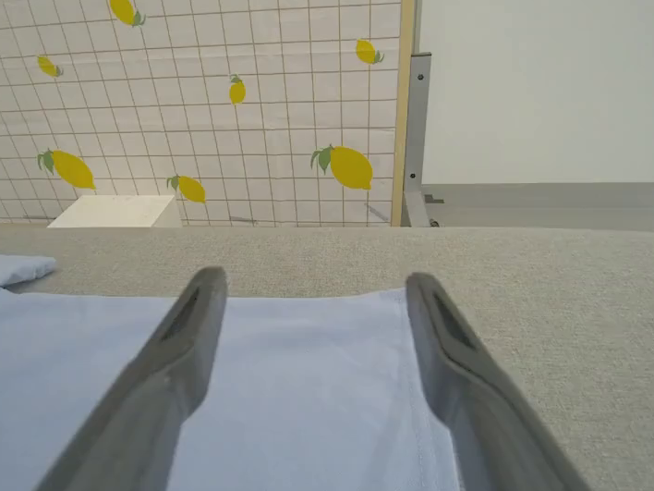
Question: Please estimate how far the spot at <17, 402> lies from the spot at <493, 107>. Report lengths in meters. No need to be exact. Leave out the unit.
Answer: 0.95

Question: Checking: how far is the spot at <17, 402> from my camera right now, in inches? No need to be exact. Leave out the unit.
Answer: 10

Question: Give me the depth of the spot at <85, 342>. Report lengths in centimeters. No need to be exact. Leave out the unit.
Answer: 28

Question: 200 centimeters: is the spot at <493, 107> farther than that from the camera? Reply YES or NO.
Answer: NO

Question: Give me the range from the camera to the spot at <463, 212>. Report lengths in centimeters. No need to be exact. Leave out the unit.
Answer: 108

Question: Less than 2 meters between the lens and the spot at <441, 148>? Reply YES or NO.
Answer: YES

